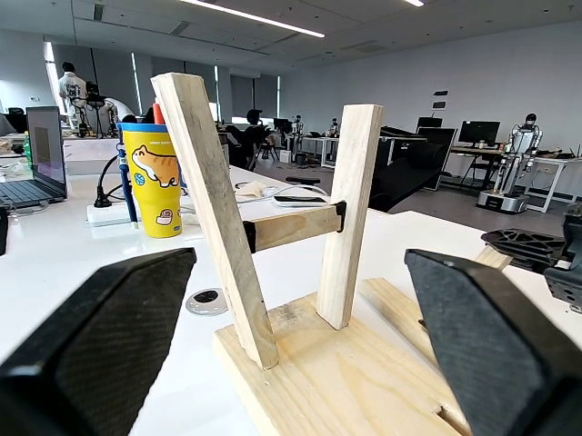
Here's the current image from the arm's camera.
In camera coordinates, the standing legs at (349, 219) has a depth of 263 millimeters.
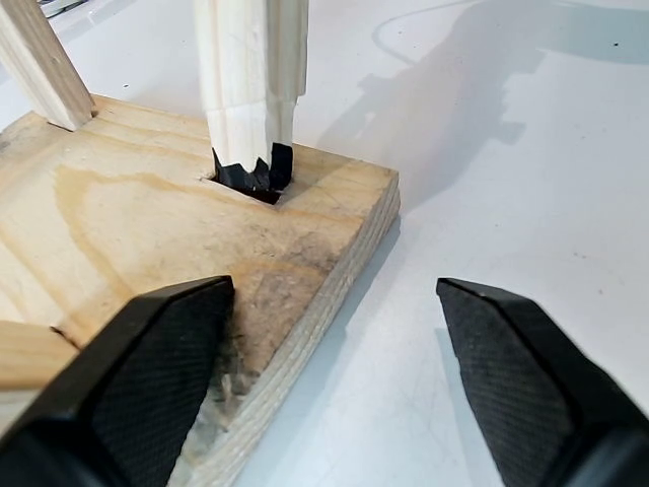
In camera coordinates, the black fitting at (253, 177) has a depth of 128 millimeters.
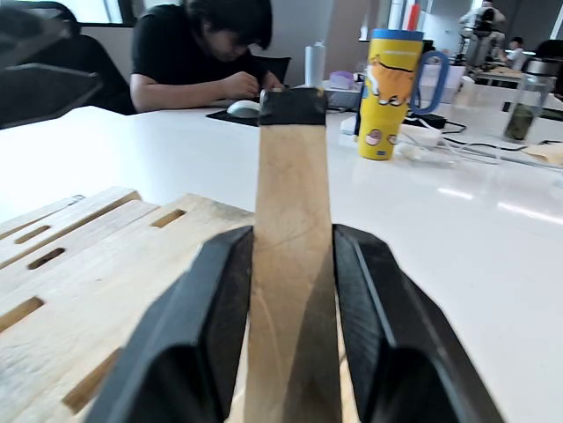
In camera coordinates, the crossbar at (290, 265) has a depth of 93 millimeters.
